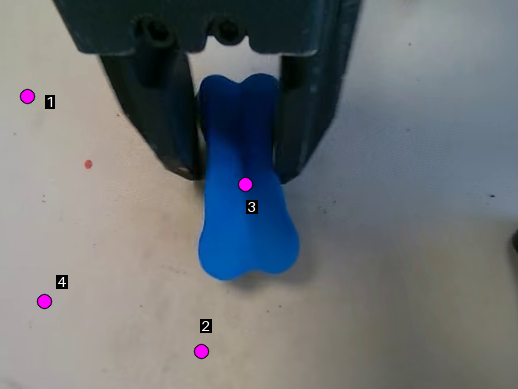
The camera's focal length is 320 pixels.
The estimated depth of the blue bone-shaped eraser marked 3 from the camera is 10 cm.
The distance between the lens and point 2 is 11 cm.
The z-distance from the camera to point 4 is 11 cm.
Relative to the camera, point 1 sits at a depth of 13 cm.
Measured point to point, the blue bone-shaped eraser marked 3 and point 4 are 8 cm apart.
